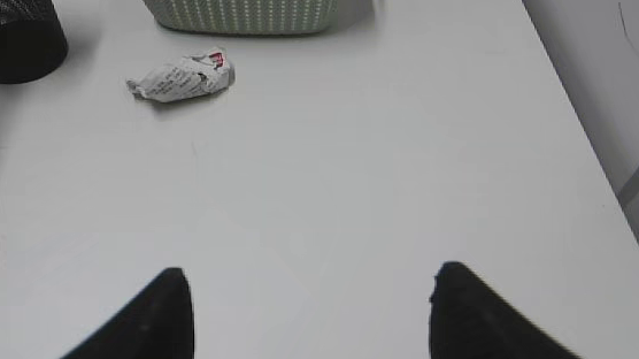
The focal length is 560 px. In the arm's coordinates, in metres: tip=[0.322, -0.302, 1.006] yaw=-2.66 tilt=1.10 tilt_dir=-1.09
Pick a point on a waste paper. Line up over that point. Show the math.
Waste paper: at (183, 79)
Spot straight below the gripper: below the image
Gap right in the image ≈ -0.100 m
Gap up in the image ≈ 0.295 m
Image right, in the arm's axes = (cos(yaw), sin(yaw)) = (cos(-2.66), sin(-2.66)) = (-0.886, -0.463)
Image up, in the arm's axes = (-sin(yaw), cos(yaw)) = (0.463, -0.886)
Move = gap right · image right + gap up · image up = -0.100 · (-0.886, -0.463) + 0.295 · (0.463, -0.886) = (0.225, -0.215) m
Goal = tip + move = (0.322, -0.302) + (0.225, -0.215) = (0.547, -0.517) m
Distance to move = √(0.225² + (-0.215)²) = 0.311 m
Lined up to begin with (within 0.02 m)? 0.311 ≥ 0.02, so no
